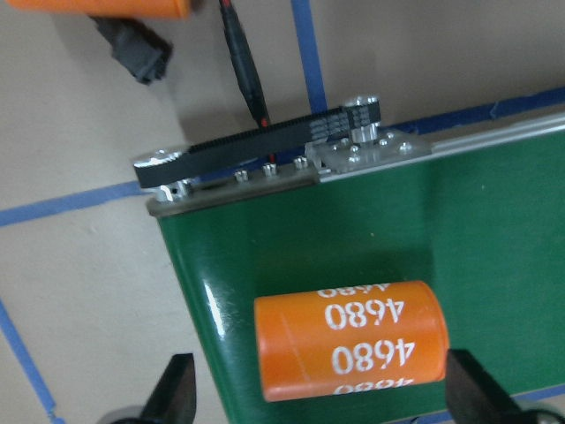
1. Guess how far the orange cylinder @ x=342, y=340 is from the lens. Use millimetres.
Approx. 179 mm.
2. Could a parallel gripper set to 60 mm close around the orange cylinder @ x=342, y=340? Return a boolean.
True
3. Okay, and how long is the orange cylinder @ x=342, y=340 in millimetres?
Approx. 84 mm.
